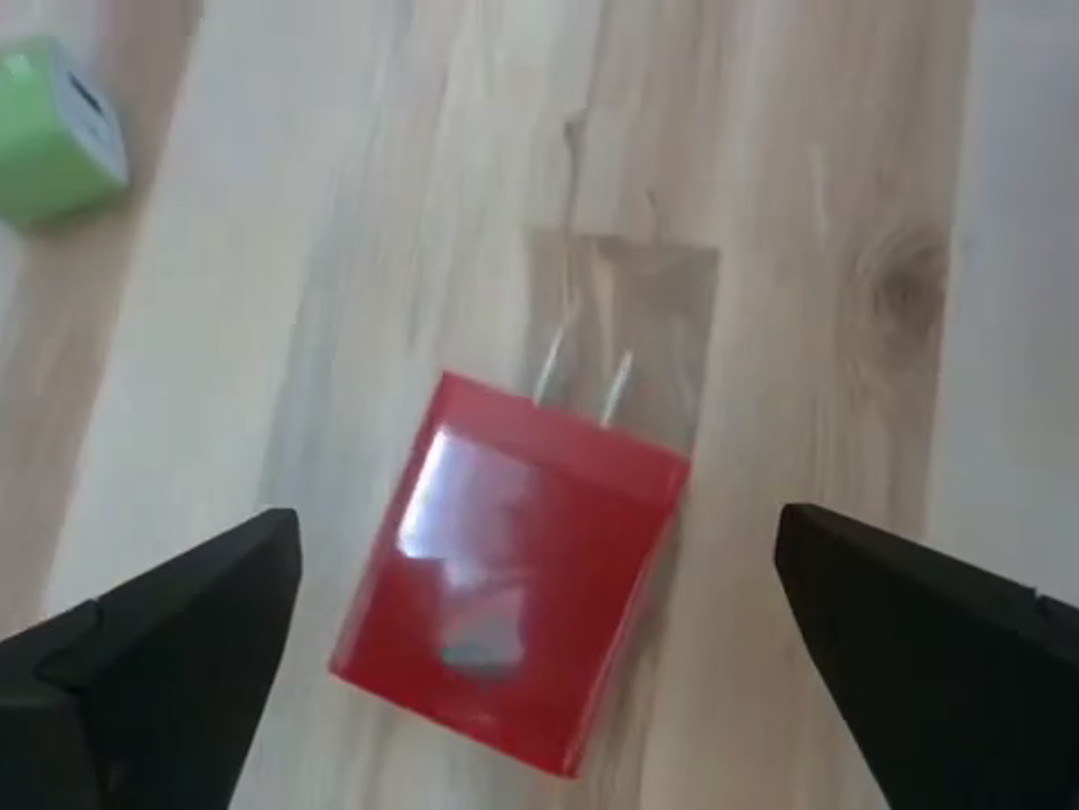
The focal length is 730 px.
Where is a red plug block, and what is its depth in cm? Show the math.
Pixel: (536, 498)
Opposite edges: (449, 724), (566, 415)
Size in the image = √((566 − 449)² + (724 − 415)²) = 330 px
Real size ≈ 5.5 cm
Distance from the camera = focal length × real size ÷ size in the image = 730 × 5.5 ÷ 330 = 12.2 cm
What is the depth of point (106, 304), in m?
0.176
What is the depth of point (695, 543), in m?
0.147
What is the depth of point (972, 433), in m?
0.143
